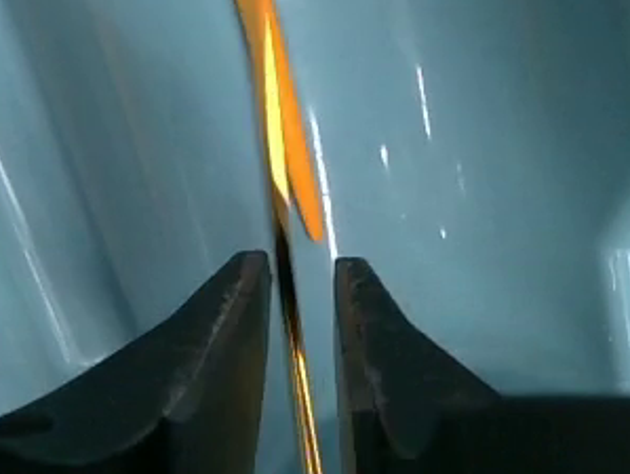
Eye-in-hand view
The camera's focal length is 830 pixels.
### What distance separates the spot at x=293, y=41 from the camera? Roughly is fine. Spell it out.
Eight inches.

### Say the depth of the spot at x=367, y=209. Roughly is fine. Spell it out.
Eight inches.

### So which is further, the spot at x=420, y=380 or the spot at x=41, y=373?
The spot at x=41, y=373.

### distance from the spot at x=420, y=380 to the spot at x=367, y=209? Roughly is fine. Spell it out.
Five inches.

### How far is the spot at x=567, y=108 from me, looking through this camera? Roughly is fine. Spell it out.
Seven inches.

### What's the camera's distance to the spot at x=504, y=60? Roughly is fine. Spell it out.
Eight inches.

